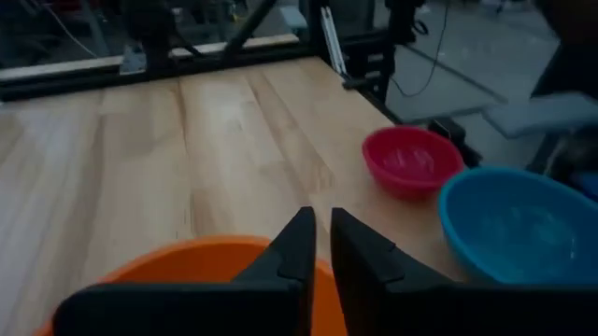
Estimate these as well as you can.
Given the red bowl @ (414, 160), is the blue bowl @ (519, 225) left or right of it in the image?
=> right
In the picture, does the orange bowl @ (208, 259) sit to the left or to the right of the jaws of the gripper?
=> left
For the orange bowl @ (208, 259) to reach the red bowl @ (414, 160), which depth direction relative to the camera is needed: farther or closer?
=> farther
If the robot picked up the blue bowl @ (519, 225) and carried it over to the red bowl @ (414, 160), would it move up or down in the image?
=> up
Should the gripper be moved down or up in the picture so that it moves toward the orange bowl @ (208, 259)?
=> down
